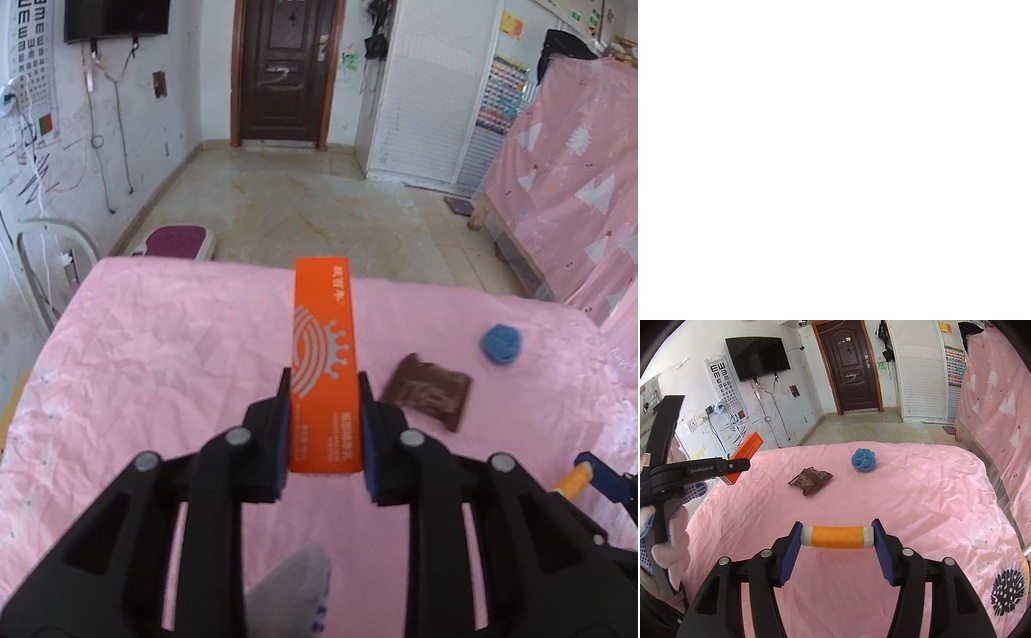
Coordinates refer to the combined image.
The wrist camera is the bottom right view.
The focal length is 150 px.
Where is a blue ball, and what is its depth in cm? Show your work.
Position in the image: (863, 460)
Edges: (853, 453), (874, 466)
Size in pixels = √((874 − 853)² + (466 − 453)²) = 25 px
Real size ≈ 3.5 cm
Depth = focal length × real size ÷ size in pixels = 150 × 3.5 ÷ 25 = 21.0 cm
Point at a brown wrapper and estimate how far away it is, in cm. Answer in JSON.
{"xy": [811, 480], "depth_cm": 20.4}
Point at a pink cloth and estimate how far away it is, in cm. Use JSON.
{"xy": [921, 491], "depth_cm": 15.9}
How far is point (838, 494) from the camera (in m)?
0.191
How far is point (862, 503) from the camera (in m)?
0.172
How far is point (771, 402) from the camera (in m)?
1.386
